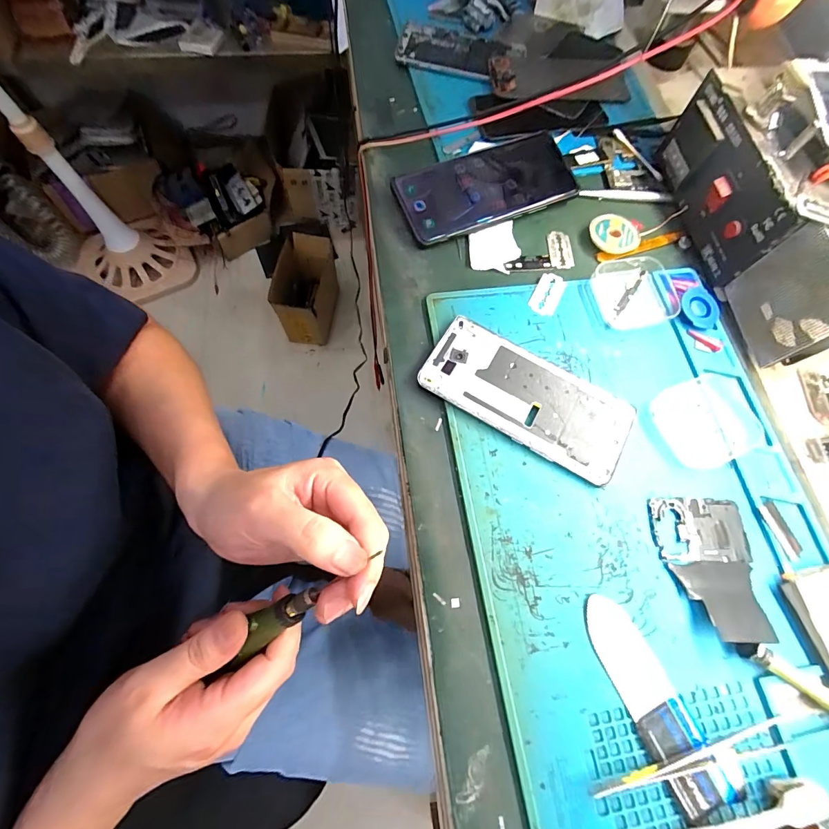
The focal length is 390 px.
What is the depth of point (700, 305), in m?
0.33
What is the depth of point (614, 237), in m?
0.36
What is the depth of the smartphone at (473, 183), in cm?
37.2
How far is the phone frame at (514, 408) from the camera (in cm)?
30.2
